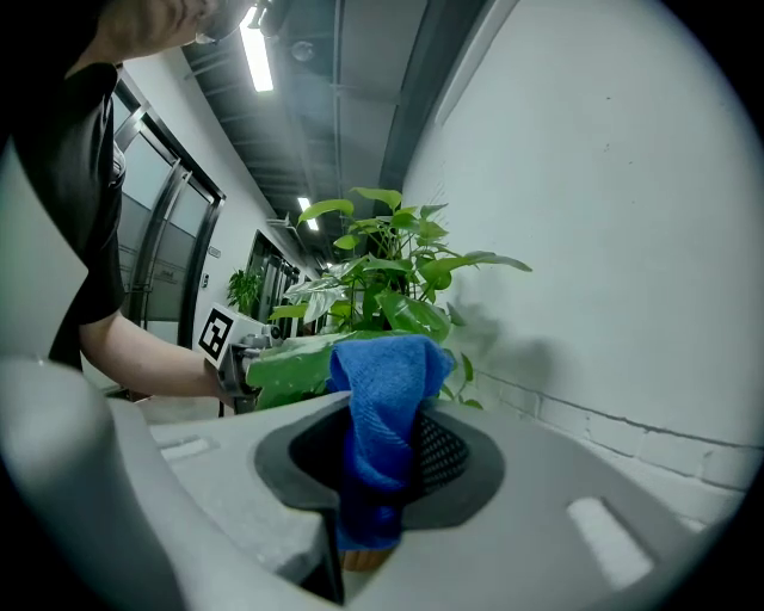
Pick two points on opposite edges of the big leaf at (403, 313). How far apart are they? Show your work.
Real size ≈ 12.6 cm
Edges: (379, 305), (448, 329)
Apparent size = √((448 - 379)² + (329 - 305)²) = 73 px
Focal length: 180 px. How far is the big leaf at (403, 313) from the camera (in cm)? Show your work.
Distance from the camera = focal length × real size / apparent size = 180 × 12.6 / 73 = 31.1 cm
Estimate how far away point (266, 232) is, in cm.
332.0
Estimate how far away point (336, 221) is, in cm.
371.7
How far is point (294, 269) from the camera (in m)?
4.85
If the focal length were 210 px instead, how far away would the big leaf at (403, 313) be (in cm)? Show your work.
Distance from the camera = focal length × real size / apparent size = 210 × 12.6 / 73 = 36.2 cm
